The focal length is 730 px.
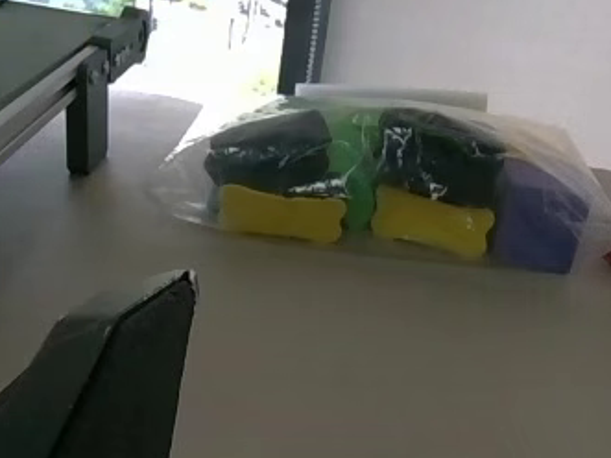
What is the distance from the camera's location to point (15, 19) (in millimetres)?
486

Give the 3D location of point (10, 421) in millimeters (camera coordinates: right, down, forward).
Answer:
(-26, 17, 66)

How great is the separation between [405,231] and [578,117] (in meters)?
0.433

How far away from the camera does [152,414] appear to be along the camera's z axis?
8.5 centimetres

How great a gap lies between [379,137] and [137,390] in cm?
33.8

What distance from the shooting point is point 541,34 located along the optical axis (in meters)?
0.731

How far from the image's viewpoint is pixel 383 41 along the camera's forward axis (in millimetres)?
752

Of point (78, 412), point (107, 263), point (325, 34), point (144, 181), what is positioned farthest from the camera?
point (325, 34)

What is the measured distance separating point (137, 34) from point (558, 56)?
17.33 inches

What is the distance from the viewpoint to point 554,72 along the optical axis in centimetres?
74.3

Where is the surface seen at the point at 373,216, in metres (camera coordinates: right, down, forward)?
(0.039, -0.007, 0.411)

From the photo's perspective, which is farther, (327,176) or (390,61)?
(390,61)

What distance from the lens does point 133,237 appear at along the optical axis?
1.306 ft

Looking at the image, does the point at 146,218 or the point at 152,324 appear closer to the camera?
the point at 152,324

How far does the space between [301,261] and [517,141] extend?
14.2 cm

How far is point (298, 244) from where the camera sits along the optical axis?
41.2 cm

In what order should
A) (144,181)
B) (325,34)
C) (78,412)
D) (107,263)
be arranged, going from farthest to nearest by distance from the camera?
1. (325,34)
2. (144,181)
3. (107,263)
4. (78,412)

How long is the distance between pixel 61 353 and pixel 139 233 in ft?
1.092

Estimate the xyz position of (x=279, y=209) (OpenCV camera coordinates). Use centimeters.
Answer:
(-1.3, -1.0, 40.3)

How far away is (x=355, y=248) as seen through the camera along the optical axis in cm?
41.5

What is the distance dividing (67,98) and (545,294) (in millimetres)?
291

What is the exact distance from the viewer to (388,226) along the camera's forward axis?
0.413 metres

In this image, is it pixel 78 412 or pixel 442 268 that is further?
pixel 442 268
